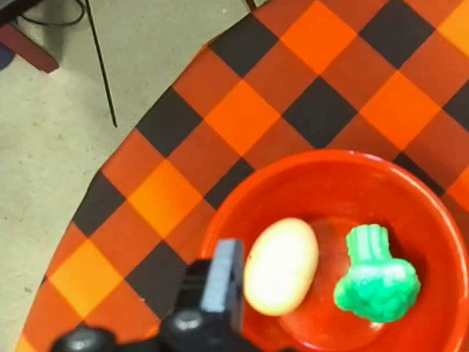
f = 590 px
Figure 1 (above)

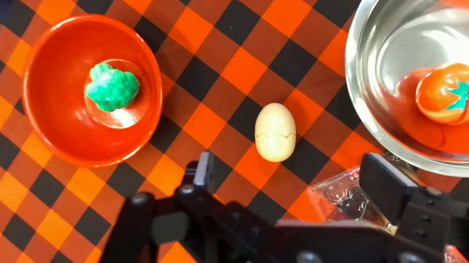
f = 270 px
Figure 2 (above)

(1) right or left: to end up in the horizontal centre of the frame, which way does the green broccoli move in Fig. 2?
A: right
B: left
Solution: A
